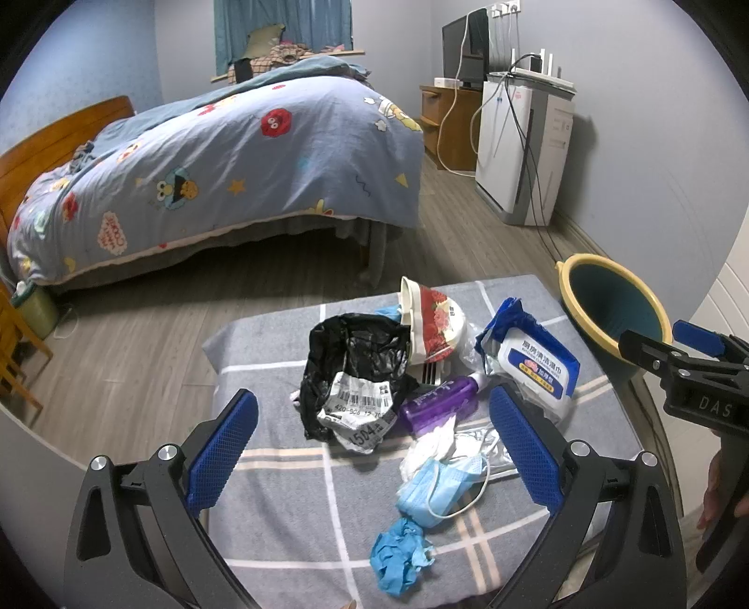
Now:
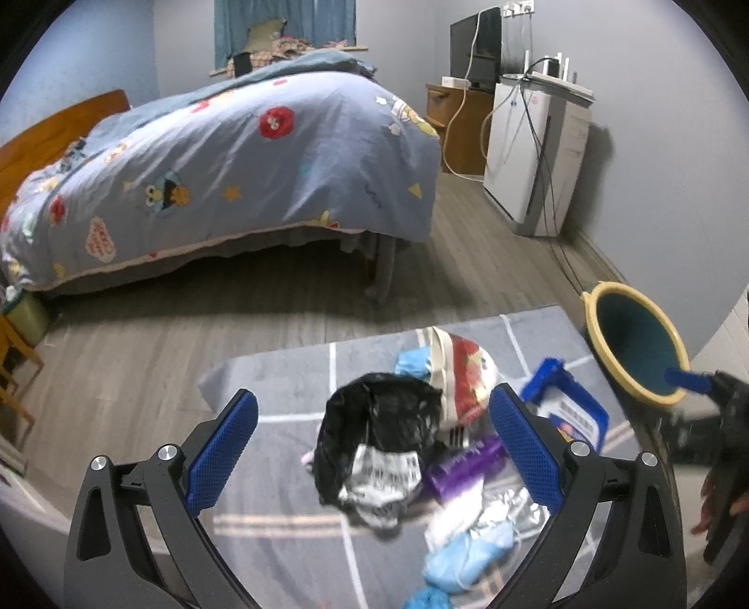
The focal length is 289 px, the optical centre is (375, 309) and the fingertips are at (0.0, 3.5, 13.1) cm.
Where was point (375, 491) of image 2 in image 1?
[351, 416]
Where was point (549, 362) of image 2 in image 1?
[508, 301]
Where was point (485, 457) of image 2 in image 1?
[456, 395]
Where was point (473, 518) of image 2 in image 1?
[445, 451]
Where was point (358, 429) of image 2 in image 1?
[336, 361]
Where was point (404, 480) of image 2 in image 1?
[377, 405]
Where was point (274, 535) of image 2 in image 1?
[261, 467]
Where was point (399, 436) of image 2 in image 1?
[373, 366]
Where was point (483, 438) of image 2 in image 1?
[455, 379]
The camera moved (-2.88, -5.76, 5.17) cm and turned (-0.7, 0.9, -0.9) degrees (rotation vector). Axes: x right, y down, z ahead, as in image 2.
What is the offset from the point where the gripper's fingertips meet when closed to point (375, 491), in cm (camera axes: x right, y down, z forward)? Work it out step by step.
Same point in image 1: (351, 416)
Lens distortion: too large to triangulate
Estimated depth ≈ 21.2 cm
Right of the camera ≈ 0.0 cm
Down from the camera ≈ 15.6 cm
From the fingertips = (right, down, depth) − fingertips = (0.0, 15.6, 21.2) − (0.0, 3.5, 13.1) = (0.0, 12.1, 8.1) cm
Between the fingers? no
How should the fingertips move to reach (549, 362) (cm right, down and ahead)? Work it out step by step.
Same point in image 1: (508, 301)
Lens distortion: too large to triangulate
Estimated depth ≈ 23.2 cm
Right of the camera ≈ 16.4 cm
Down from the camera ≈ 5.0 cm
From the fingertips = (right, down, depth) − fingertips = (16.4, 5.0, 23.2) − (0.0, 3.5, 13.1) = (16.4, 1.5, 10.1) cm
Between the fingers? no
